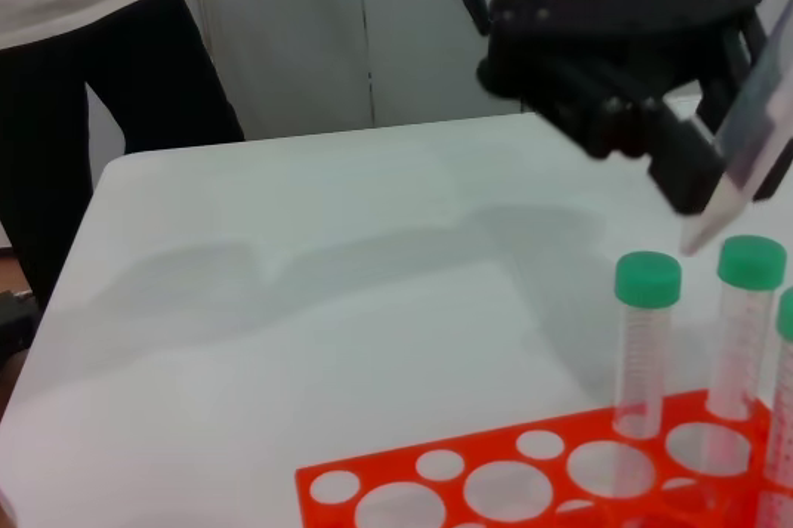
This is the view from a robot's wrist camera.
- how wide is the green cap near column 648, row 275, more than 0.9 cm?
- Yes
